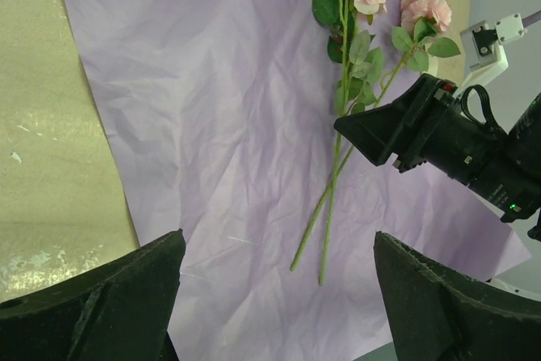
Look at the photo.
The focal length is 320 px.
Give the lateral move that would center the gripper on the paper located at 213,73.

It comes to 69mm to the left.

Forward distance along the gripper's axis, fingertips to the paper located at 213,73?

194mm from the fingertips.

